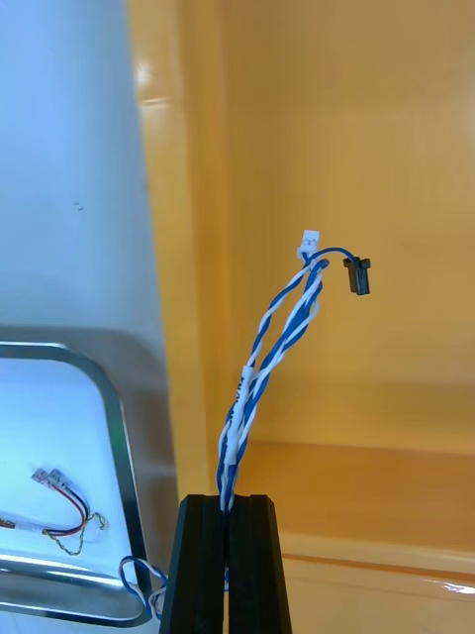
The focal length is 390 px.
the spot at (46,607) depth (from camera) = 32.0 centimeters.
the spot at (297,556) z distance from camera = 20.7 centimeters.
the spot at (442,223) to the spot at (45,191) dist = 21.3 centimeters.
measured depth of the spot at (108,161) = 20.7 centimeters.
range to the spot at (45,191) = 21.8 centimeters.
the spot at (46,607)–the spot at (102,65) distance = 39.7 centimeters.
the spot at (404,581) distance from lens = 19.9 centimeters.
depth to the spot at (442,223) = 19.3 centimeters.
